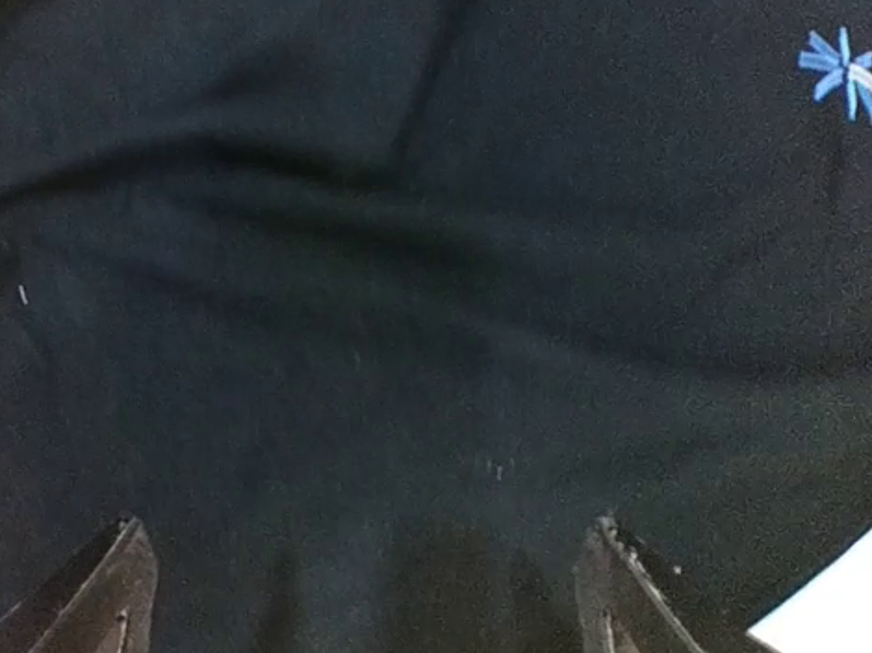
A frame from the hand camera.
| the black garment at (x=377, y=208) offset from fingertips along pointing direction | 15.3 cm. |
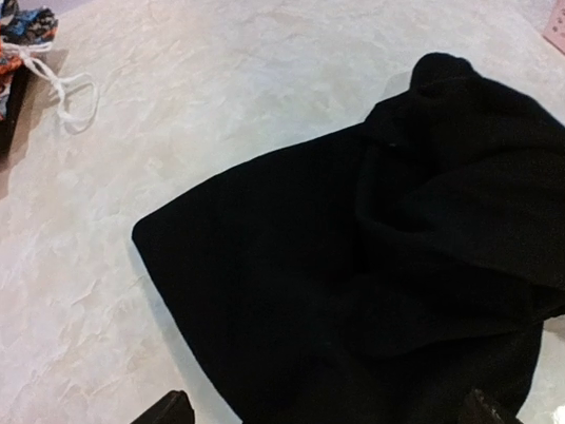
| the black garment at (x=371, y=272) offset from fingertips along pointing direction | 11.0 cm. |
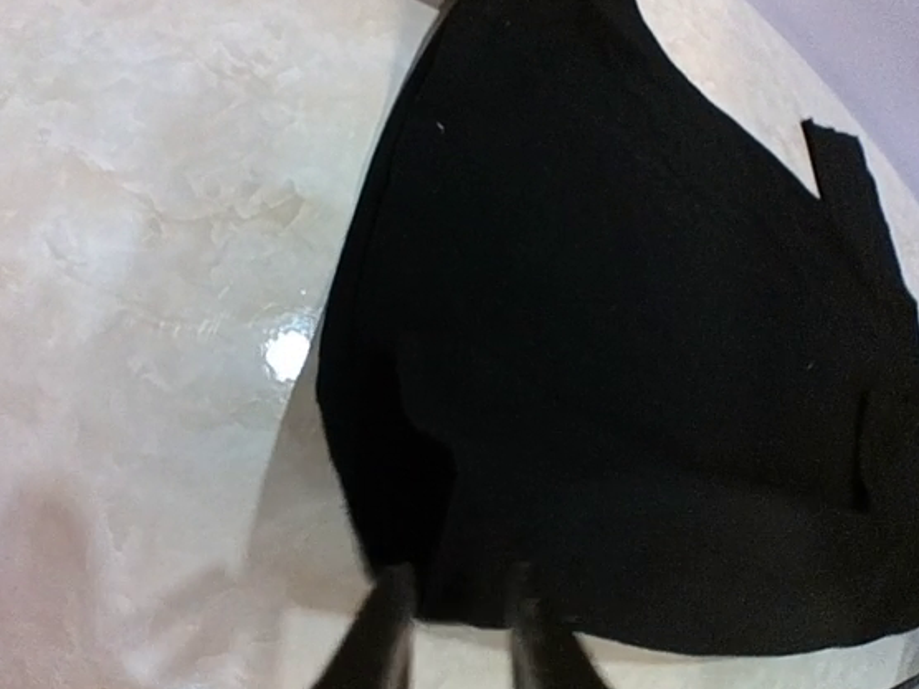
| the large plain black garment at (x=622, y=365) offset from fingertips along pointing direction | 17.7 cm. |
